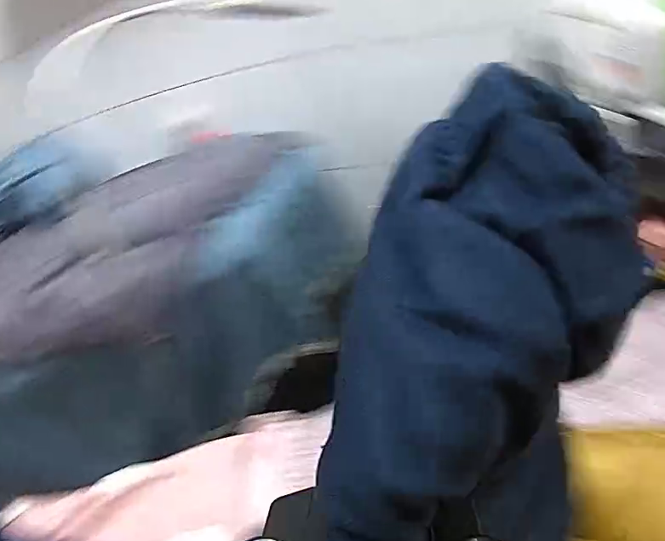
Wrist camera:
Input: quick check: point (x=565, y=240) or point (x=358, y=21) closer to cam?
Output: point (x=565, y=240)
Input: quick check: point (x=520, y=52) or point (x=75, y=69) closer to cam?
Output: point (x=520, y=52)
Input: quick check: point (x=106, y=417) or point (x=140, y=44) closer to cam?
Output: point (x=106, y=417)
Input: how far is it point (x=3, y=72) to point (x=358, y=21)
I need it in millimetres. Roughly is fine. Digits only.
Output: 1253
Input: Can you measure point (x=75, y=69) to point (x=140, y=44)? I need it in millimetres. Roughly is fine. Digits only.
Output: 274
